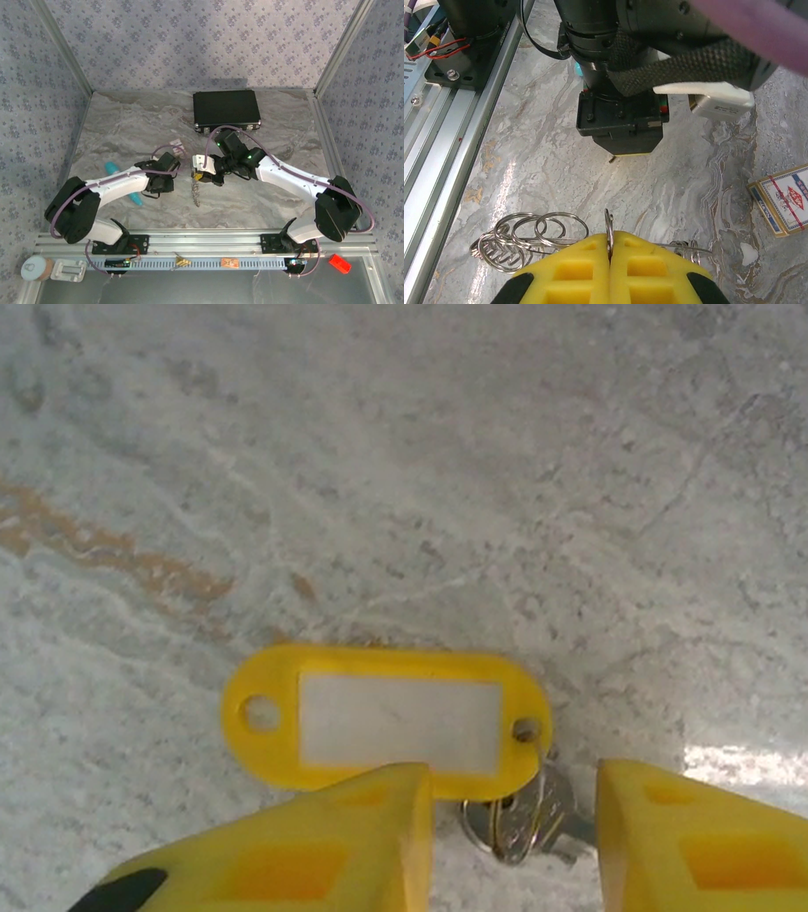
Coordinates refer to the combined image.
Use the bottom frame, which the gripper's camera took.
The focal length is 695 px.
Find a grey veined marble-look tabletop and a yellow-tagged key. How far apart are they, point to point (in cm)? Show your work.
Grey veined marble-look tabletop: at (458, 378), depth ≈ 9.6 cm
Yellow-tagged key: at (392, 720), depth ≈ 10.3 cm
Difference in the image plane ≈ 5.0 cm
Depth difference = 10.3 − 9.6 = 0.7 cm
Distance = √(difference in the image plane² + depth difference²) = √(5.0² + 0.7²) = 5.0 cm
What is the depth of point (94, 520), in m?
0.10
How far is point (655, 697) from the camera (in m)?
0.10
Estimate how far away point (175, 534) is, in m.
0.10
